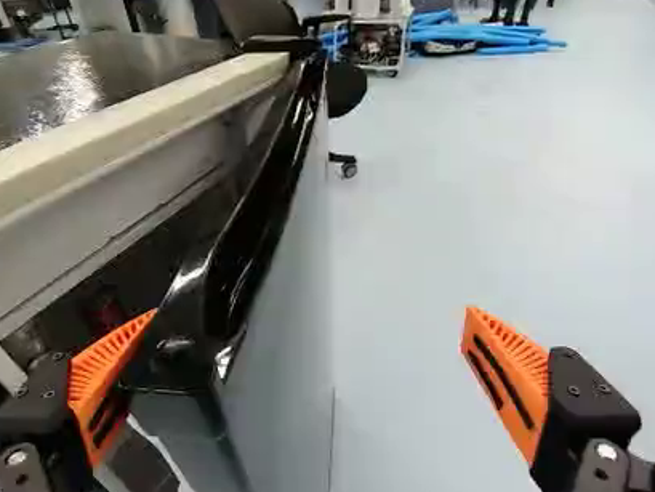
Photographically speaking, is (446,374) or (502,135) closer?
(446,374)

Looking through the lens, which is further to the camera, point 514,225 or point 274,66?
point 514,225

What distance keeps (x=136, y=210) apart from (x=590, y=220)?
5.425 feet

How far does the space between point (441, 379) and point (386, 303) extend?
0.905 feet

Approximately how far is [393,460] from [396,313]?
420 mm

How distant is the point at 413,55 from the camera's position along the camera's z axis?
346.1 cm

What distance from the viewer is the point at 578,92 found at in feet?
8.608

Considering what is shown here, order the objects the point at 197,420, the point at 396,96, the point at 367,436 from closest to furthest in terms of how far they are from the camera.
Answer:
the point at 197,420, the point at 367,436, the point at 396,96

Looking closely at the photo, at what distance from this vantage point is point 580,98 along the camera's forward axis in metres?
2.531

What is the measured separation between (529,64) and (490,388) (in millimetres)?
3724

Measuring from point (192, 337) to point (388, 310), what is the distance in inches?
42.30

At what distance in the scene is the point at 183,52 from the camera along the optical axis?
0.478 metres

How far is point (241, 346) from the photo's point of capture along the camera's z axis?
15.4 centimetres

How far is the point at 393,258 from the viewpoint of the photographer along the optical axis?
135.5cm

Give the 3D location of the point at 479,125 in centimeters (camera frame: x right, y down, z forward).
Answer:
(88.6, -70.3, 224.2)

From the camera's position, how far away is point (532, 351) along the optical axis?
5.86 inches

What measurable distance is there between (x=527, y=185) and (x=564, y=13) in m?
4.746

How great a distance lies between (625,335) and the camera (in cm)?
109.6

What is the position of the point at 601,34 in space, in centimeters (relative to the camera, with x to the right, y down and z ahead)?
(281.4, -217.7, 391.3)

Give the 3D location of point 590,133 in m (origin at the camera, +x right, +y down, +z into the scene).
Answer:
(1.436, -0.615, 2.114)

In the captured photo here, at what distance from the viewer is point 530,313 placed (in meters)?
1.160

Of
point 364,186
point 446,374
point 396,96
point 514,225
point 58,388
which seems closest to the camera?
point 58,388

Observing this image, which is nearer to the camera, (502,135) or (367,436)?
(367,436)
